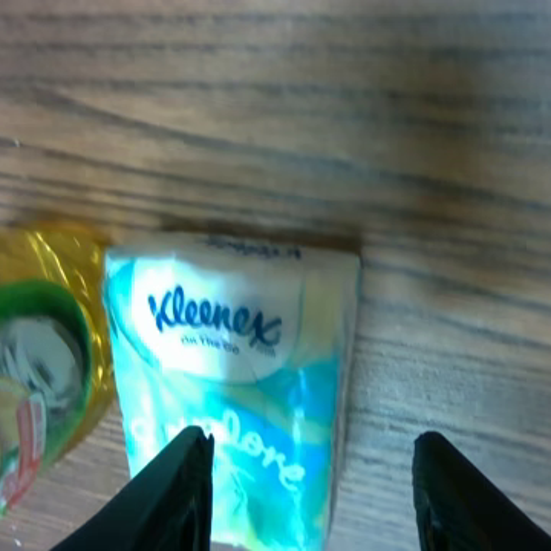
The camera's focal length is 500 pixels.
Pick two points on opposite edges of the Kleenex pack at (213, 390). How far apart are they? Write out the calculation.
Physical span ≈ 5.1 cm
Edge pixels: (116, 378), (341, 406)
Span in the image = √((341 − 116)² + (406 − 378)²) = 227 px
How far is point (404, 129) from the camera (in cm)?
10.7
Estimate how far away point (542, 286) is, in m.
0.113
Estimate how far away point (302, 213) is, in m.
0.118
